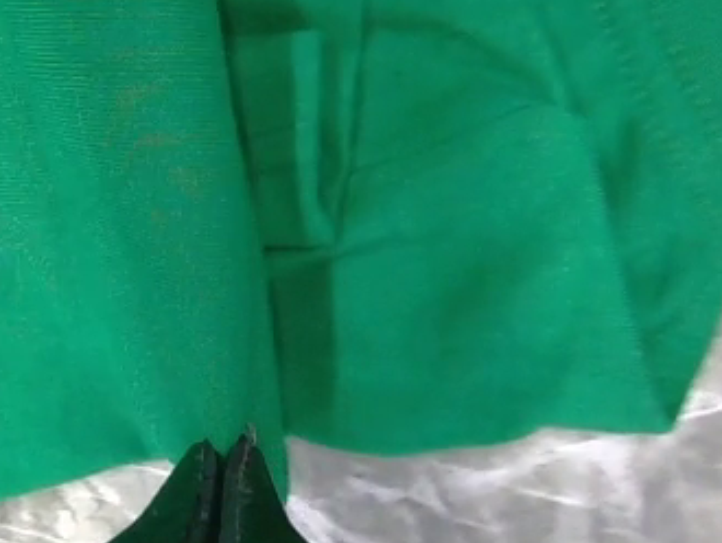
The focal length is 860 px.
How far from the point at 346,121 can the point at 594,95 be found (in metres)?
0.043

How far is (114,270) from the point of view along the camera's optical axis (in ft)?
0.511

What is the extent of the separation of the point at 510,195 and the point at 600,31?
3.1 cm

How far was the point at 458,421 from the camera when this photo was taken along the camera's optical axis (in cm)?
17.8

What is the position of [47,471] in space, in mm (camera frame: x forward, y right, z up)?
(182, -70, -44)

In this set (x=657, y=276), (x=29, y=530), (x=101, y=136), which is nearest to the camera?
(x=101, y=136)

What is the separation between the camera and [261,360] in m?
0.162

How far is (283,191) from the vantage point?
0.530 ft

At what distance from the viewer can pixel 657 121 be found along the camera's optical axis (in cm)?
16.0

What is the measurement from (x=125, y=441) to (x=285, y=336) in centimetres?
4.2

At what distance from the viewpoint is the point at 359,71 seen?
156mm

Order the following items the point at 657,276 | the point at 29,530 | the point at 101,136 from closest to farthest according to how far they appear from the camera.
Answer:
the point at 101,136
the point at 657,276
the point at 29,530

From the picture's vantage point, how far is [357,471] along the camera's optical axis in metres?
0.185

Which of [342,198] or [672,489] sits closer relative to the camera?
[342,198]

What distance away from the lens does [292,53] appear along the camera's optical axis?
152mm

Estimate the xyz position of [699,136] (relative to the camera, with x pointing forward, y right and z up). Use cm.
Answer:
(16.1, 5.9, 2.3)

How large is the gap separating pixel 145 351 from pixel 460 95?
73 millimetres

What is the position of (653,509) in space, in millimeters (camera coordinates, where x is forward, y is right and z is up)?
(187, 62, -51)

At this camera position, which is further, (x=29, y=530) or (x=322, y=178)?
(x=29, y=530)

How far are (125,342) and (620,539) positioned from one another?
0.374ft

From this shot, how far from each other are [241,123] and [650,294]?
8.3cm

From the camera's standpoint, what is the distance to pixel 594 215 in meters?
0.163

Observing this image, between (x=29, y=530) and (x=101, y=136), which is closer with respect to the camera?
(x=101, y=136)
